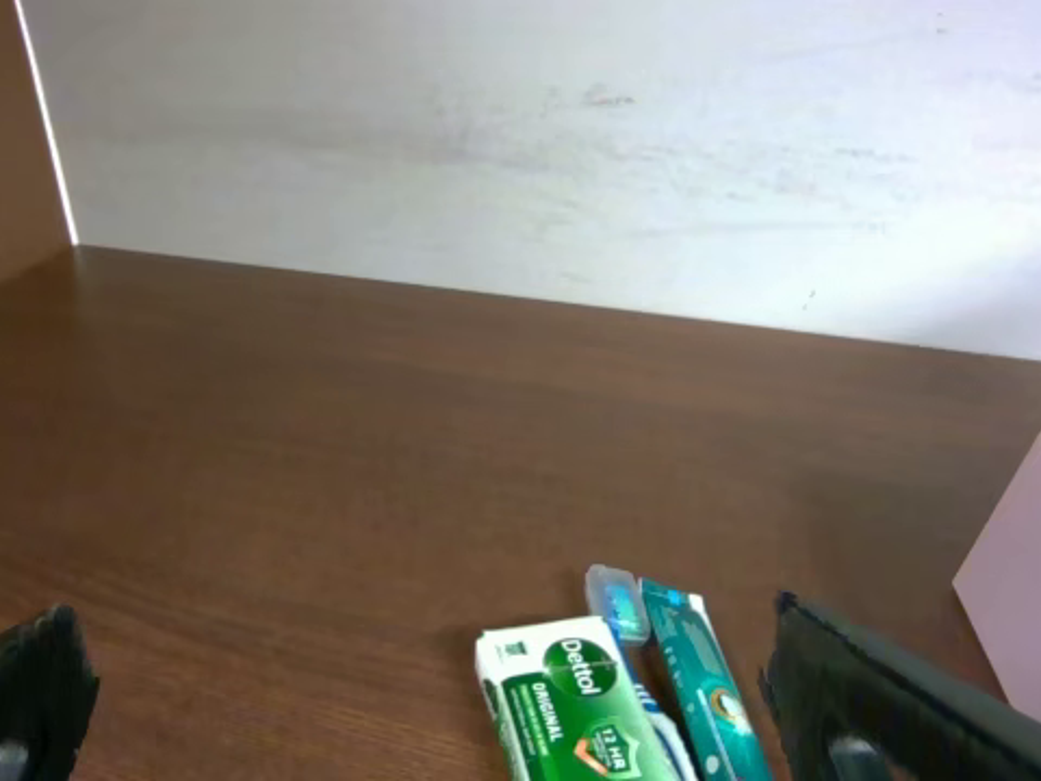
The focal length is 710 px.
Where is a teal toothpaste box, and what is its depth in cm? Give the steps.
Pixel: (677, 628)
Edge pixels: (675, 690), (728, 672)
Size in pixels = √((728 − 675)² + (690 − 672)²) = 56 px
Actual size ≈ 2.3 cm
Distance = focal length × actual size ÷ size in pixels = 710 × 2.3 ÷ 56 = 29.2 cm
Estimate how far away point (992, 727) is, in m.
0.061
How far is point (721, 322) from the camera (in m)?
0.606
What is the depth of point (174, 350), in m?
0.548
